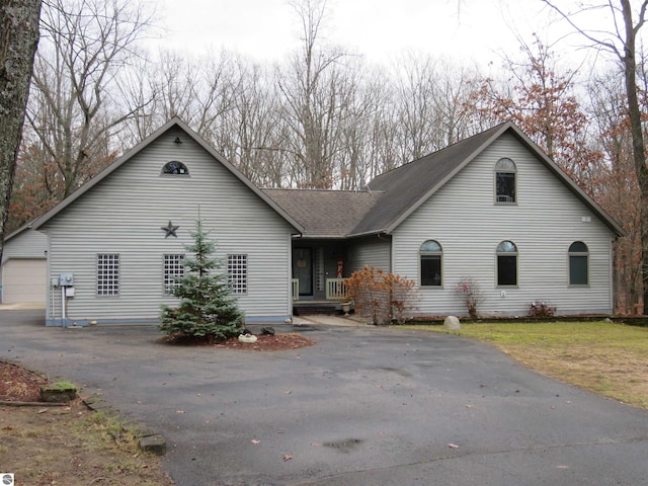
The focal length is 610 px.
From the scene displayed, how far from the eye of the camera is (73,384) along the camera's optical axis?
27.2ft

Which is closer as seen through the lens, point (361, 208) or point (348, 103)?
point (361, 208)

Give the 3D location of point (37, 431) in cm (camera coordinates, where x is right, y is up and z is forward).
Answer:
(-286, -189, 613)

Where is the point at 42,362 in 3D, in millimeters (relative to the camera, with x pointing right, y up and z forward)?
(-5058, -2152, 10984)

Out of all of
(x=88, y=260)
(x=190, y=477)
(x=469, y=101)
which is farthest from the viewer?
(x=469, y=101)

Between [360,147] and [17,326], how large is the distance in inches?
1026

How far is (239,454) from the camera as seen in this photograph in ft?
19.4

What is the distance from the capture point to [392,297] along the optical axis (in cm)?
1997

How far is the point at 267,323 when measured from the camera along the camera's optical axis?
19672 millimetres

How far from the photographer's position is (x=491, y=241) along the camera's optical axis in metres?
21.5

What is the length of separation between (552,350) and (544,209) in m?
9.37

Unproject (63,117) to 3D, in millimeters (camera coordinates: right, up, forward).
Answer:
(-14676, 7039, 34469)

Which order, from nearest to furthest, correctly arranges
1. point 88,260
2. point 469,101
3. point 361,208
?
point 88,260
point 361,208
point 469,101

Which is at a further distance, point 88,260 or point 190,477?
point 88,260

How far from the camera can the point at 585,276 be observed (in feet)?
73.8

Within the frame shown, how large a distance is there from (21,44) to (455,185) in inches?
662

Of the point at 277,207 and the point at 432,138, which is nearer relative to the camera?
the point at 277,207

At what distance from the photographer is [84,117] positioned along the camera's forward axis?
115ft

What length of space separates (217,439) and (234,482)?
4.06ft

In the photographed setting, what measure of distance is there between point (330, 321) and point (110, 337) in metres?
7.59

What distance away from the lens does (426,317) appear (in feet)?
66.7

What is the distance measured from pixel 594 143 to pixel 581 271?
15.3 meters

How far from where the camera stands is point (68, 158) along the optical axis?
111 ft
